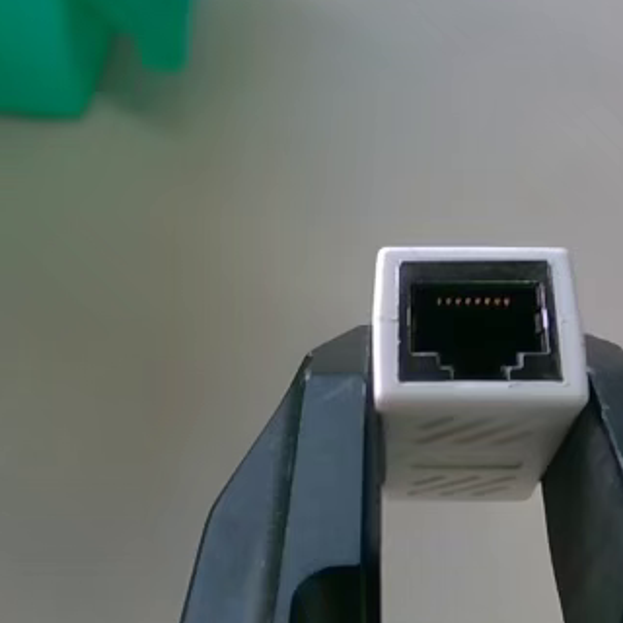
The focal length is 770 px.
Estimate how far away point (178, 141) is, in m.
0.155
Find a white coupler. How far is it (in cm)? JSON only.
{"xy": [474, 357], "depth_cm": 8.0}
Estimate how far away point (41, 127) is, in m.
0.155
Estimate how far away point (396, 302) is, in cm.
7.9
